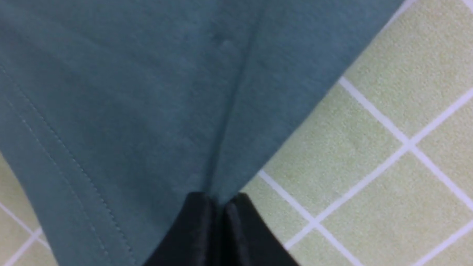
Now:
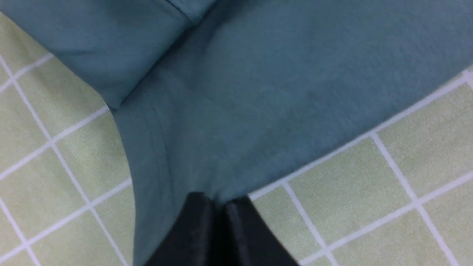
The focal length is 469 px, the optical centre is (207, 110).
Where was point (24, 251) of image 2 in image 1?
out of view
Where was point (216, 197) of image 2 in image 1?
on the gripper
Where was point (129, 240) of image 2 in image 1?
[24, 203]
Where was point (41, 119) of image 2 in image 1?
out of view
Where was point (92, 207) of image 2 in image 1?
out of view
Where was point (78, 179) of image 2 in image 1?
out of view
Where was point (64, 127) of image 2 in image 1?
out of view
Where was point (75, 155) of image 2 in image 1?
out of view
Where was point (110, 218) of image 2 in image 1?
out of view
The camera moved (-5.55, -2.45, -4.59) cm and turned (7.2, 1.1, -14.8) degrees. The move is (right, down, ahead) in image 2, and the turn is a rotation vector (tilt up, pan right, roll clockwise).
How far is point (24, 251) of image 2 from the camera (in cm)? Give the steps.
Match in image 1: out of view, so can't triangulate
Estimated depth ≈ 26.4 cm
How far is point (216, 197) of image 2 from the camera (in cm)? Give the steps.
Match in image 1: it moves with the camera, so can't triangulate
Estimated depth ≈ 11.2 cm
